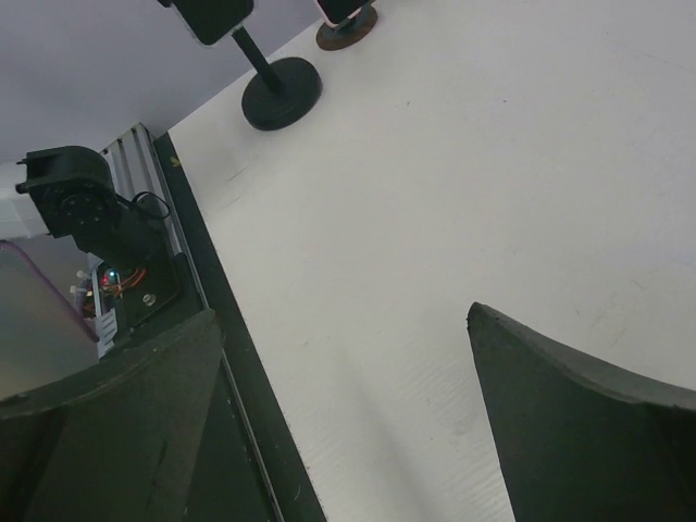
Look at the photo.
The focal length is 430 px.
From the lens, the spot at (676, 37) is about 0.381 m away.
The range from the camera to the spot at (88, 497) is 0.074 m.
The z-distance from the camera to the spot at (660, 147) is 0.333 m.
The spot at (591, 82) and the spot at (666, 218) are 0.163 m apart.
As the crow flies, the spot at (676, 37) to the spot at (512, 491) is 0.455 m.
